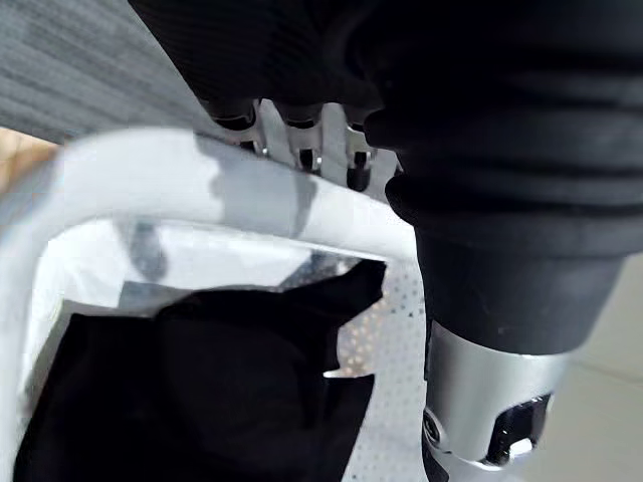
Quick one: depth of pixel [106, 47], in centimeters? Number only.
49

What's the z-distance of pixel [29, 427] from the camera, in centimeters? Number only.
12

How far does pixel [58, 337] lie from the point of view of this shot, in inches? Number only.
6

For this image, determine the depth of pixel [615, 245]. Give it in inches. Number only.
2

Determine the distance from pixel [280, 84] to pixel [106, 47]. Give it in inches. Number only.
24

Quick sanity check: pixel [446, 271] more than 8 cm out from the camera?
no

